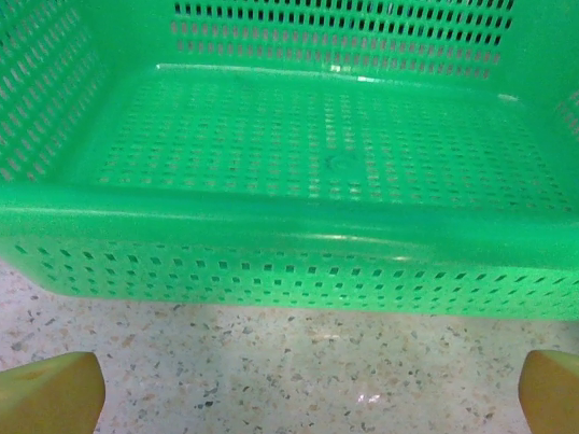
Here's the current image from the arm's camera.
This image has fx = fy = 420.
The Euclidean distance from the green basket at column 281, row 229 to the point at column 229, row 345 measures 98 mm.
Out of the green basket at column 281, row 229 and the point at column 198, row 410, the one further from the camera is the point at column 198, row 410.
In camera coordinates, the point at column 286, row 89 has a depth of 308 mm.
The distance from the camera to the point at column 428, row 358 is 181 mm.
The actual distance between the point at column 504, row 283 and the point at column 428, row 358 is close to 54 mm.
